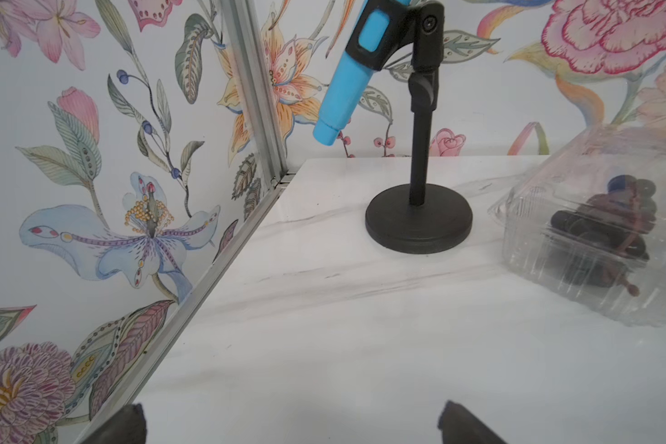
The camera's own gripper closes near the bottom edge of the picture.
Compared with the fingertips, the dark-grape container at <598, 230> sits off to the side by 213mm right.
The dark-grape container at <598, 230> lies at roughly 214mm from the camera.
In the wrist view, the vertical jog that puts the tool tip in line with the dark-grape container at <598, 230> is 3mm up.
